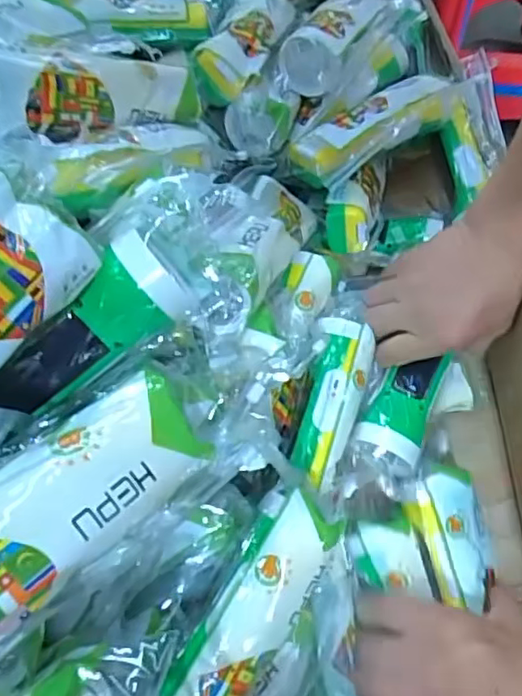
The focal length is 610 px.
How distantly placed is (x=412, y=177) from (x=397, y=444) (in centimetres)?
30.0

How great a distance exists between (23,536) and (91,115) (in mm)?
265

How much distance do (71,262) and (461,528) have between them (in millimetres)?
327

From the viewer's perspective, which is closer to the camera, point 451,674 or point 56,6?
point 451,674

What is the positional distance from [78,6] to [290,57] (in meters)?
0.173

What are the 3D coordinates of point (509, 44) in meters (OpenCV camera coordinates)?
(0.782, -0.954, 1.835)

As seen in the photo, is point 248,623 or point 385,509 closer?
point 248,623

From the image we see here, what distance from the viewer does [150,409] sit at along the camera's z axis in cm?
28.2

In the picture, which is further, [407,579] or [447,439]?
[447,439]

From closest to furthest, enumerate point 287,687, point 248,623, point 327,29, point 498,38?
point 248,623 < point 287,687 < point 327,29 < point 498,38

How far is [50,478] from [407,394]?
287mm

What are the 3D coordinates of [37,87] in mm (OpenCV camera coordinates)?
(-128, -150, 361)

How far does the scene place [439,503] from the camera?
1.461ft

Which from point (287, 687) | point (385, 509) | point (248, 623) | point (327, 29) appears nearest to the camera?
point (248, 623)

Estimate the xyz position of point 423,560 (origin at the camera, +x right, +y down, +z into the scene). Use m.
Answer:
(0.120, 0.156, 0.442)

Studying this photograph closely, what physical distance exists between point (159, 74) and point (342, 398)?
0.266m

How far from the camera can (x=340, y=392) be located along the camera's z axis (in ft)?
1.486

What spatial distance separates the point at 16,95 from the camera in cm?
36.7

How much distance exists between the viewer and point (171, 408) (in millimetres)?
290

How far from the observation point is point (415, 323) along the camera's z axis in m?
0.440

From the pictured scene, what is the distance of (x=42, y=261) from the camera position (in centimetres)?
27.5

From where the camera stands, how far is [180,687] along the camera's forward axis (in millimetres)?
353

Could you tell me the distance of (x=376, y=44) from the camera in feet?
1.830
